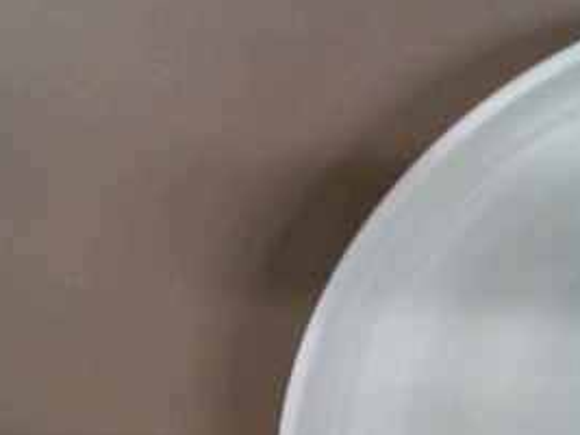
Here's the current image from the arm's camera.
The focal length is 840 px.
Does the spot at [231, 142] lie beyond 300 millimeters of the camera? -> no
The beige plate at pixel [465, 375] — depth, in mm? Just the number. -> 184
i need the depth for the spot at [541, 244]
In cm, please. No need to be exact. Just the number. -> 18
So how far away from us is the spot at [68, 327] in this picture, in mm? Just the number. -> 190
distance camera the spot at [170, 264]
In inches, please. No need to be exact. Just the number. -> 7
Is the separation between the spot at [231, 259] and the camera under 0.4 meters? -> yes
